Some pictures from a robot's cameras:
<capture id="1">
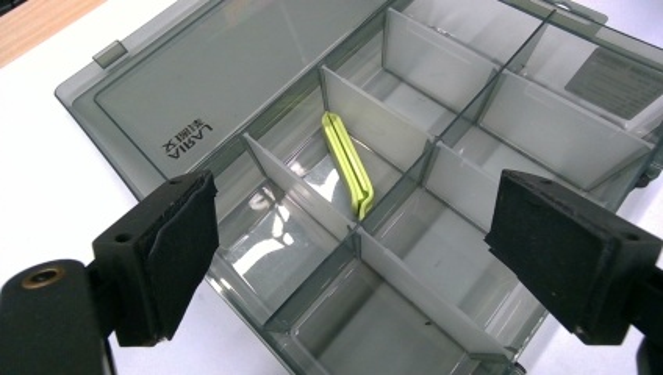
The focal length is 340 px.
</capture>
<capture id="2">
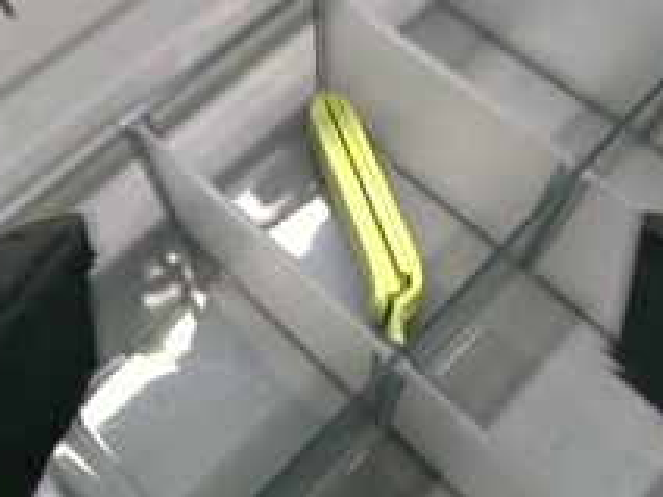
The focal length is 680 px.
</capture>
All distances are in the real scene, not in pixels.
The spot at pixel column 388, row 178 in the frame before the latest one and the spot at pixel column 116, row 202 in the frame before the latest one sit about 15 cm from each other.
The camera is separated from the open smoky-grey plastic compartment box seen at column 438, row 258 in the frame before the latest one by 16 cm.
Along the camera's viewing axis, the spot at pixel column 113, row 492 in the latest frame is 14 cm out.
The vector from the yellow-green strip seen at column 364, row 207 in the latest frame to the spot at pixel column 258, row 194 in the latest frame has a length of 3 cm.
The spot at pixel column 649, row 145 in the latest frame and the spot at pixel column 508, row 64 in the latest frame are 4 cm apart.
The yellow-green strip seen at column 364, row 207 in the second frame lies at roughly 15 cm from the camera.
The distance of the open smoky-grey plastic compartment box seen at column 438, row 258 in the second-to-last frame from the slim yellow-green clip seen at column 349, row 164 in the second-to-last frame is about 6 cm.
